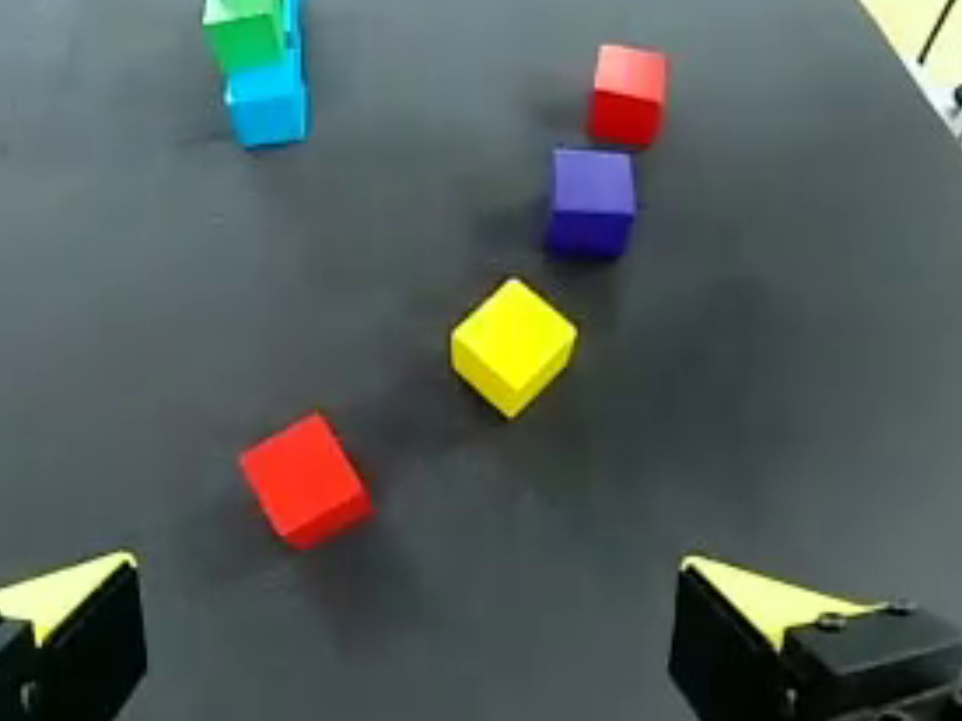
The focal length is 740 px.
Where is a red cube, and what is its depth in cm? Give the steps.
Pixel: (313, 495)
Endpoints: (262, 508), (348, 460)
Span in pixels = √((348 − 262)² + (508 − 460)²) = 98 px
Real span ≈ 3.1 cm
Depth = focal length × real span / span in pixels = 740 × 3.1 / 98 = 23.4 cm
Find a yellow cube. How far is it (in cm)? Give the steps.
Pixel: (505, 351)
Endpoints: (475, 308), (547, 379)
Span in pixels = √((547 − 475)² + (379 − 308)²) = 101 px
Real span ≈ 3.4 cm
Depth = focal length × real span / span in pixels = 740 × 3.4 / 101 = 24.9 cm
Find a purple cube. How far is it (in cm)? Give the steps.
Pixel: (592, 180)
Endpoints: (588, 257), (597, 152)
Span in pixels = √((597 − 588)² + (257 − 152)²) = 105 px
Real span ≈ 4.0 cm
Depth = focal length × real span / span in pixels = 740 × 4.0 / 105 = 28.2 cm
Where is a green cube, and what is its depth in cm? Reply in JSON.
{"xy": [243, 19], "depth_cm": 28.5}
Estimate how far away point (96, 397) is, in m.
0.272
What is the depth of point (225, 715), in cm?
21.3
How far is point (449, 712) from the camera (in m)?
0.211
